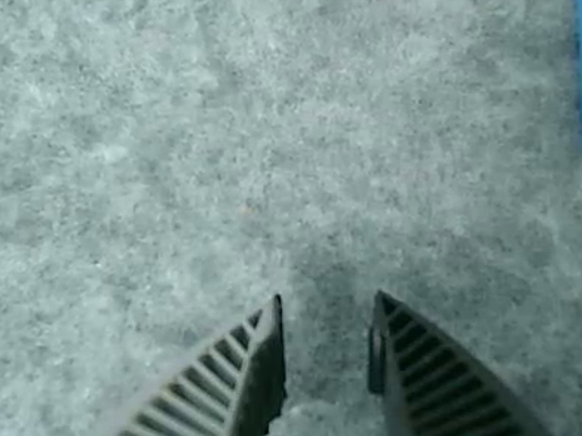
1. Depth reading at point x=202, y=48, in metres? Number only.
0.172
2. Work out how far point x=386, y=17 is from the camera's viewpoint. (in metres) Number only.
0.166
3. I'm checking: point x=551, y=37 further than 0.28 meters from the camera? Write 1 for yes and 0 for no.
0
